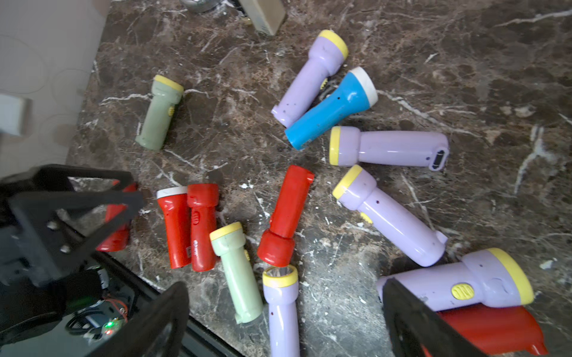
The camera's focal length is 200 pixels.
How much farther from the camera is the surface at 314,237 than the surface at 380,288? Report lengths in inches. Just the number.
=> 2.3
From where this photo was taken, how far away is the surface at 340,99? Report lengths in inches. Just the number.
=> 9.4
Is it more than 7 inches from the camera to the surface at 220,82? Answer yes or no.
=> yes
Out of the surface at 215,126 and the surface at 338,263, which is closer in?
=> surface at 338,263
